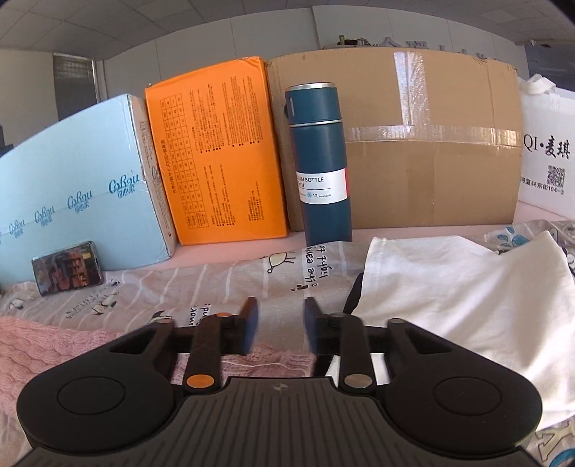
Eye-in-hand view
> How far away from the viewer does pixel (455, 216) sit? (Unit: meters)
It's 0.369 m away.
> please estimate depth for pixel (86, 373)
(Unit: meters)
Roughly 0.049 m from the viewpoint.
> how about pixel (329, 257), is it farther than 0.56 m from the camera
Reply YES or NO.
NO
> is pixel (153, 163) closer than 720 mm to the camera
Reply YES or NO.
YES
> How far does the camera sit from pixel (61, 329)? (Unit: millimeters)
The camera is 245 mm from pixel (61, 329).
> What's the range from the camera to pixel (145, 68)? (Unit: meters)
Close to 3.131 m.
